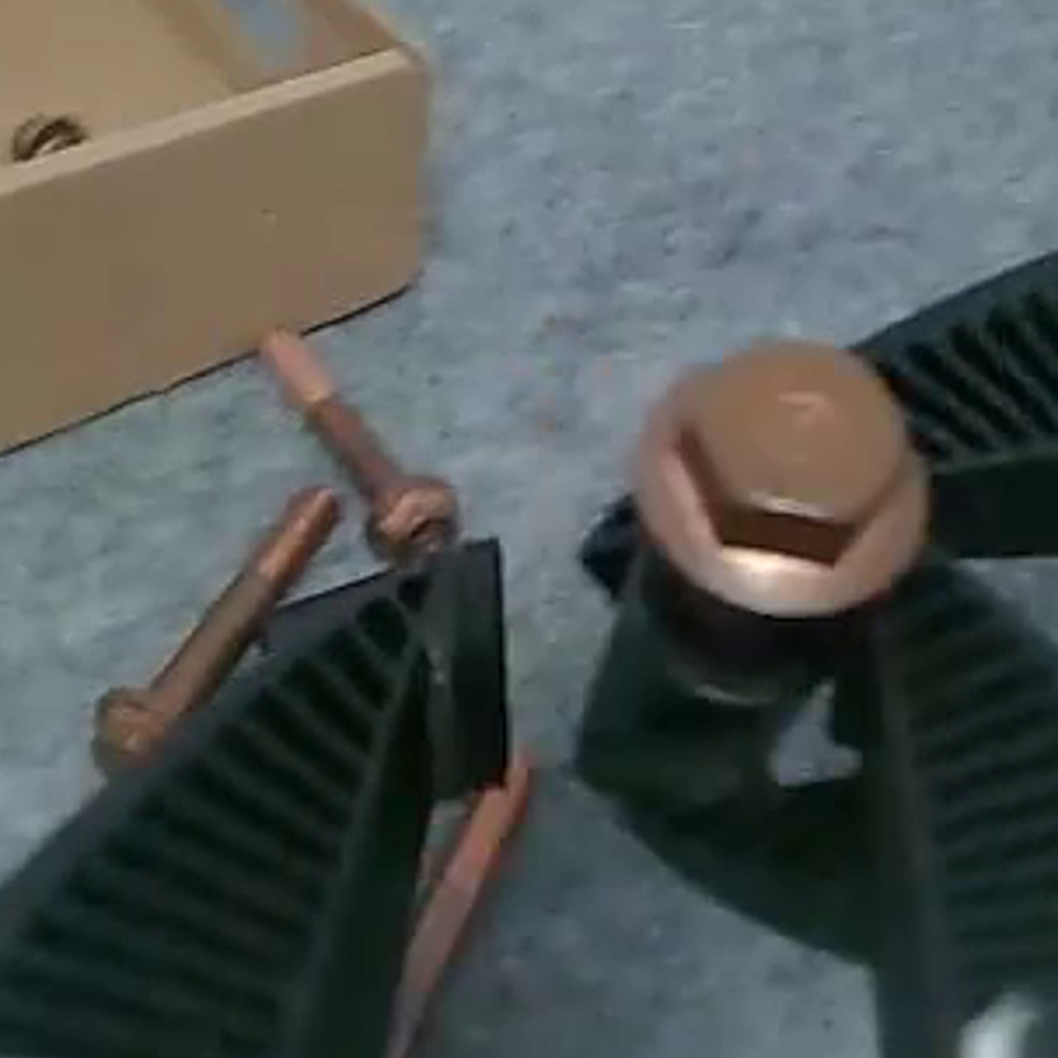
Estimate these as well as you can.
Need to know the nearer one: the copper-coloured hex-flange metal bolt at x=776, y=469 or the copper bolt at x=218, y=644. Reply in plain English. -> Closer: the copper-coloured hex-flange metal bolt
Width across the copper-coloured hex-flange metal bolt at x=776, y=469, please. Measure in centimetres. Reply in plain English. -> It's about 2.0 cm across.
